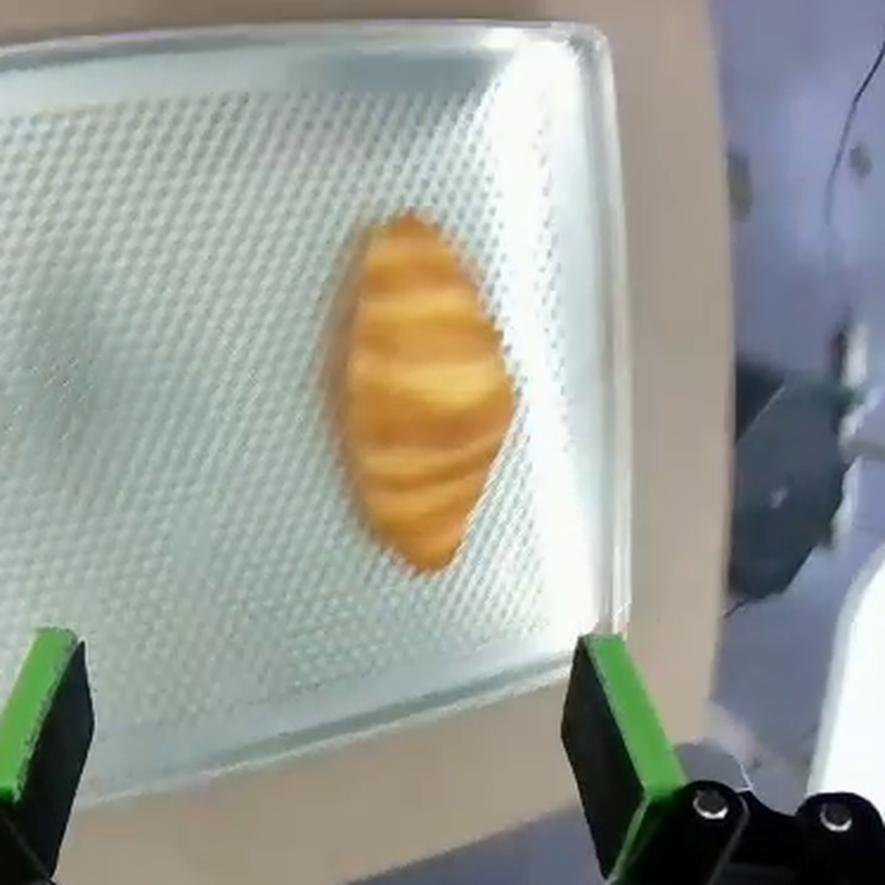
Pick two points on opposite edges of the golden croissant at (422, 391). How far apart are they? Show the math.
Physical size: about 14.4 cm
Edges: (399, 217), (445, 566)
Size in pixels = sqrt((445 - 399)^2 + (566 - 217)^2) = 352 px
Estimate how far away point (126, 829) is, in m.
0.360
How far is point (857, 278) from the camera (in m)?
1.646
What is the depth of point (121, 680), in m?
0.346
